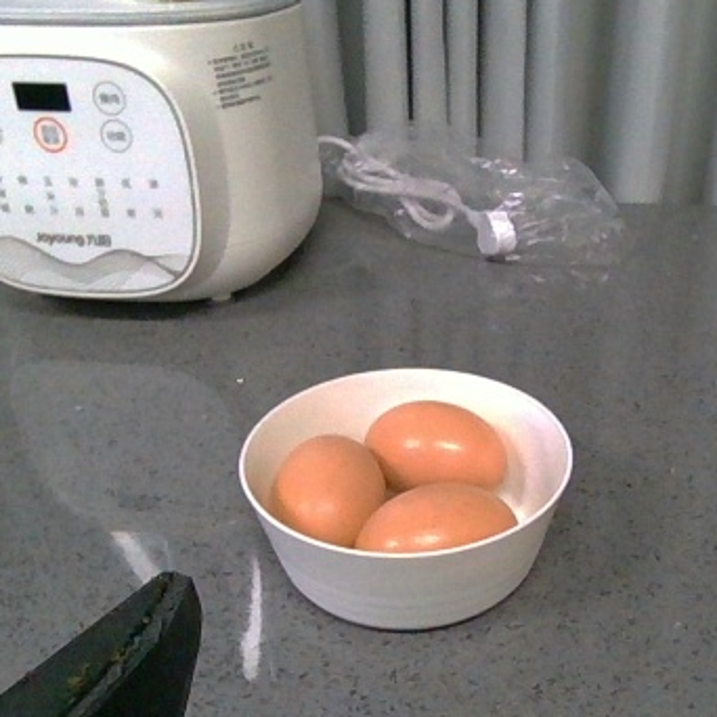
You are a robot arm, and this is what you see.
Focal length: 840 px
I'm curious how wide the round white bowl is. Report lengths in centimeters. No need to be exact. Say it as you would aloud. Answer: Eleven centimetres
